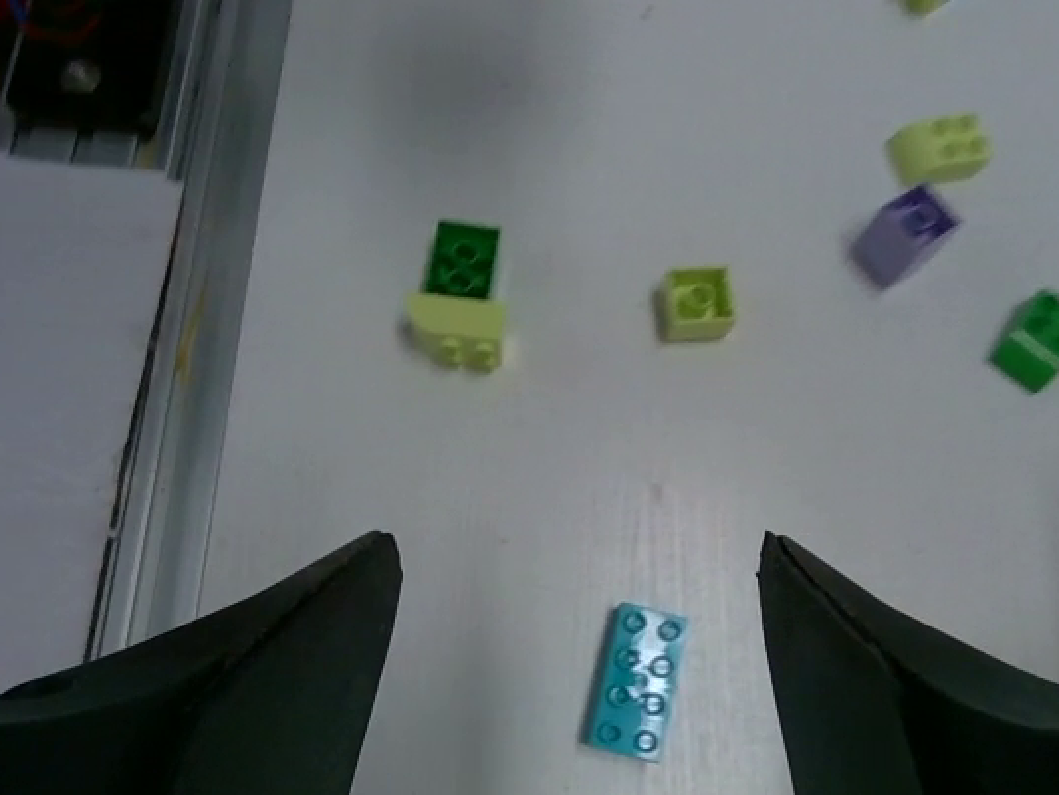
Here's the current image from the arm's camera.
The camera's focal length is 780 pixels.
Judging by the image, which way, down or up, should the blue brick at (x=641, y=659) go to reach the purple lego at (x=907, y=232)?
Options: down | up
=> up
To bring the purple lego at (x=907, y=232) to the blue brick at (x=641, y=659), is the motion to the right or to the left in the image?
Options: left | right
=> left
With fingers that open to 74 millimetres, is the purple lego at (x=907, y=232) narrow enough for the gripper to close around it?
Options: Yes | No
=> Yes
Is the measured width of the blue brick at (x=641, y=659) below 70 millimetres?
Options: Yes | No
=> Yes
